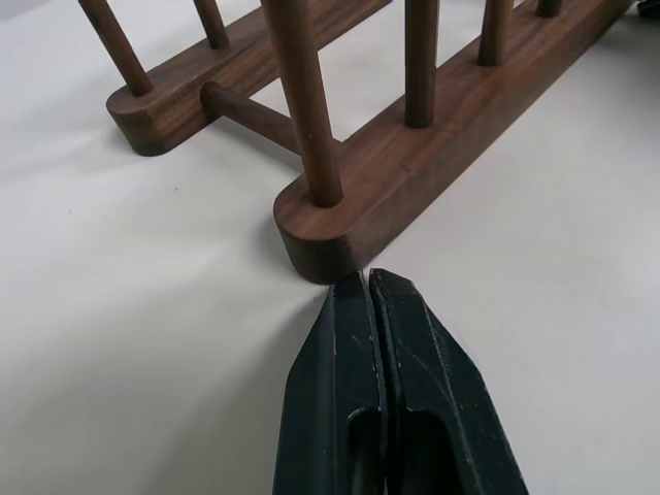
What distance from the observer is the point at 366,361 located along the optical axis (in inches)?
2.58

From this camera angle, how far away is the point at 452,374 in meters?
0.064

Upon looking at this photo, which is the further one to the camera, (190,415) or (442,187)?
(442,187)

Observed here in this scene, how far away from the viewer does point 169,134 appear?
0.152 meters

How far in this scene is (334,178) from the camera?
0.299 ft

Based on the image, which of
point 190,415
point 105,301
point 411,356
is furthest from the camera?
point 105,301

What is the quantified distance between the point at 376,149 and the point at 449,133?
0.065 feet

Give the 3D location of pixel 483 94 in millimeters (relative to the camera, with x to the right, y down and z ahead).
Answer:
(44, -45, 116)

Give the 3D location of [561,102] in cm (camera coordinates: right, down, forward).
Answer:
(7.8, -5.0, 13.6)

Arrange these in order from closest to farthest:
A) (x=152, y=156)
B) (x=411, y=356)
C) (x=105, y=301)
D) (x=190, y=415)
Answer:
(x=411, y=356), (x=190, y=415), (x=105, y=301), (x=152, y=156)

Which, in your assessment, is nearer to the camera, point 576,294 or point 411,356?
point 411,356

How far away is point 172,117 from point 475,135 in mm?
108

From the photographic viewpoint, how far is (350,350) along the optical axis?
0.067 metres

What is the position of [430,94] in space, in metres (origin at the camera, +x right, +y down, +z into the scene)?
(0.025, -0.039, 0.103)

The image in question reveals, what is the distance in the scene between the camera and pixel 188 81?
0.495 feet

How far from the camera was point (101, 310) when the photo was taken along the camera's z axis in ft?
0.358

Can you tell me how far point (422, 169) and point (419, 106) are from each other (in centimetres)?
1.7

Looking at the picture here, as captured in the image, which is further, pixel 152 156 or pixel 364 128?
pixel 152 156

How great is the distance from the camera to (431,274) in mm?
102

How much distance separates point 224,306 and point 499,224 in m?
0.076

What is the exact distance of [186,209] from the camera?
0.426 feet

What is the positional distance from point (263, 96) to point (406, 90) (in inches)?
3.40
